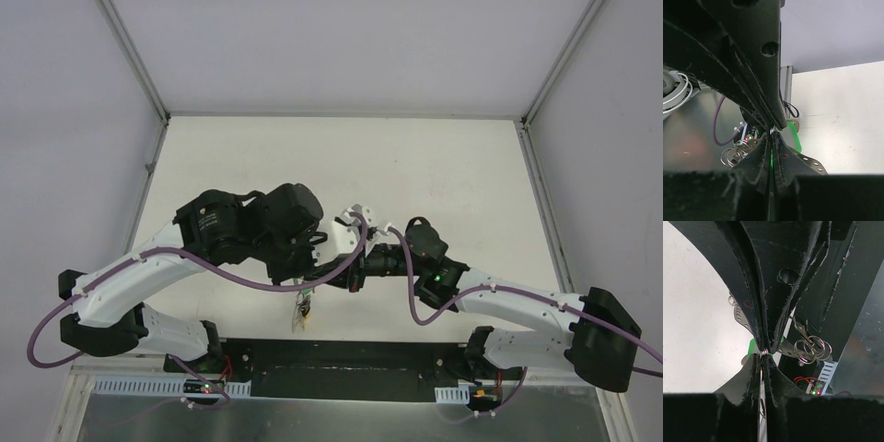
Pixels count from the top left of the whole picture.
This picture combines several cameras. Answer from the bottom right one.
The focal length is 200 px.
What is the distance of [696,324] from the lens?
1.412ft

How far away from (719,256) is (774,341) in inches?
2.62

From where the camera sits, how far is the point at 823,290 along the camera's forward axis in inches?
15.66

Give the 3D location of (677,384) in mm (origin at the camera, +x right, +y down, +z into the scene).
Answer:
(-243, 134, 496)

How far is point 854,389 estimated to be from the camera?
48.4 cm

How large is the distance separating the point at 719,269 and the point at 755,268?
14 mm

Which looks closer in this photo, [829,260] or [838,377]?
[829,260]

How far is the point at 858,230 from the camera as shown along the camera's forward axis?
35.6cm

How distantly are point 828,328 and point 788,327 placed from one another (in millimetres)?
84

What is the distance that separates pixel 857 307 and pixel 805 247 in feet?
1.251

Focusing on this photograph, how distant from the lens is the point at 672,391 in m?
0.505

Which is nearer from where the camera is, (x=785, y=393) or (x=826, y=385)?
(x=785, y=393)

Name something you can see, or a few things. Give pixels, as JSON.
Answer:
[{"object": "keyring", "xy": [807, 349]}, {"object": "green-capped key", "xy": [753, 346]}]

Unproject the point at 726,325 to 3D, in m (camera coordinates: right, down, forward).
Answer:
(-0.102, -0.013, 0.429)

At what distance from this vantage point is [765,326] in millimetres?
111

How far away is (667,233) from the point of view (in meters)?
0.362

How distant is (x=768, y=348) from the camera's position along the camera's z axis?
13.0cm

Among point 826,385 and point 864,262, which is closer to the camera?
point 864,262
